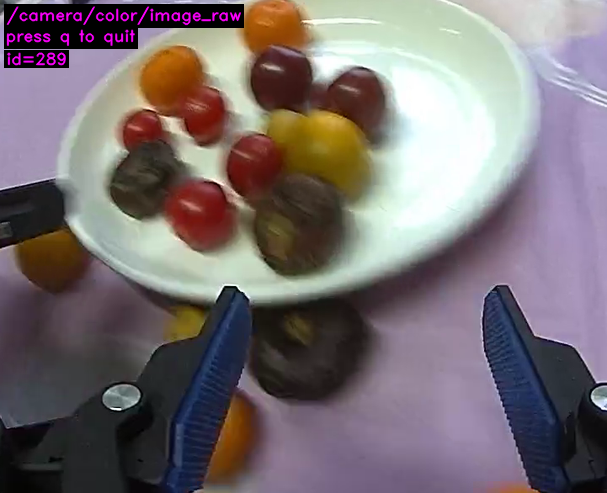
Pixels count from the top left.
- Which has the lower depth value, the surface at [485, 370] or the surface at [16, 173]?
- The surface at [485, 370]
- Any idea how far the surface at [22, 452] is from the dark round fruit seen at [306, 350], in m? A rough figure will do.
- 0.12 meters
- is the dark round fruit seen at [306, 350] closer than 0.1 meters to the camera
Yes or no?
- No
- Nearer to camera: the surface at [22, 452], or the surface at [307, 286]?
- The surface at [22, 452]
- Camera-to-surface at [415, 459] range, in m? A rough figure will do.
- 0.17 meters
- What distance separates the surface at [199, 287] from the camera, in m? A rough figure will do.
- 0.19 meters
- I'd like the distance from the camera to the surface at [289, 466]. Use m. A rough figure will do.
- 0.18 meters
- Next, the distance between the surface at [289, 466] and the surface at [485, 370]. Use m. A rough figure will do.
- 0.08 meters
